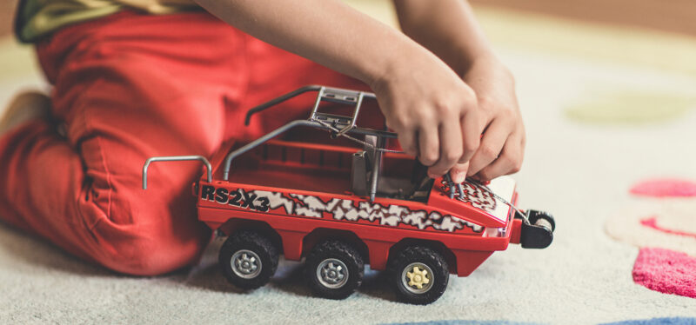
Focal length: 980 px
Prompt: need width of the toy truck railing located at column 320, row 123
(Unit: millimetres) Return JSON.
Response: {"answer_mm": 115}

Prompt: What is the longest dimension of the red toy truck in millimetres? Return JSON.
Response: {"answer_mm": 323}

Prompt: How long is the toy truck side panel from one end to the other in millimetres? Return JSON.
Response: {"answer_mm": 239}

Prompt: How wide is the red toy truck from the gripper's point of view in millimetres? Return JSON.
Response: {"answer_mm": 163}

